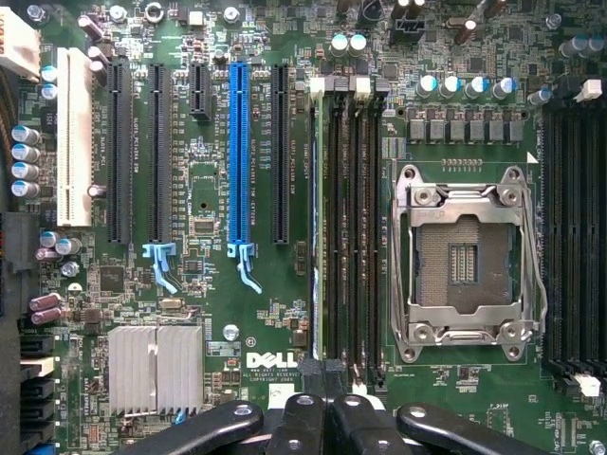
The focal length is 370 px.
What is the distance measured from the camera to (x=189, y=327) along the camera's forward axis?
0.19 m

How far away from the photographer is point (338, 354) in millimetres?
191

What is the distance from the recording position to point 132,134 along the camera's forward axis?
192mm

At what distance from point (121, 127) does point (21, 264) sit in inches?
3.18

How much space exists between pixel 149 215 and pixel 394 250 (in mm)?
127

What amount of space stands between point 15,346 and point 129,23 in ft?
0.55

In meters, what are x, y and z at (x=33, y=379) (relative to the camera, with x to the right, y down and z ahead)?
(-0.136, 0.075, 0.186)

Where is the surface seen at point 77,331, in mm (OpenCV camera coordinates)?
(-117, 52, 192)

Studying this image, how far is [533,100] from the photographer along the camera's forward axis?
0.645 feet

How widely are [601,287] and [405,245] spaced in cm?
10.9

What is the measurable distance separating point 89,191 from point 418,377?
19.2 cm

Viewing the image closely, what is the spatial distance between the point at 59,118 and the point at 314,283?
0.15 meters

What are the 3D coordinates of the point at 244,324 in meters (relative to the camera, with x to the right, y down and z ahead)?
(-0.030, 0.048, 0.194)

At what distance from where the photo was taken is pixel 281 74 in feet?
0.61

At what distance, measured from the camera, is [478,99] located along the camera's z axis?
19.7 centimetres

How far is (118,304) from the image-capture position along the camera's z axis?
193 mm

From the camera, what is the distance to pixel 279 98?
0.617 feet

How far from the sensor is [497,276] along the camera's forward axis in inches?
7.70
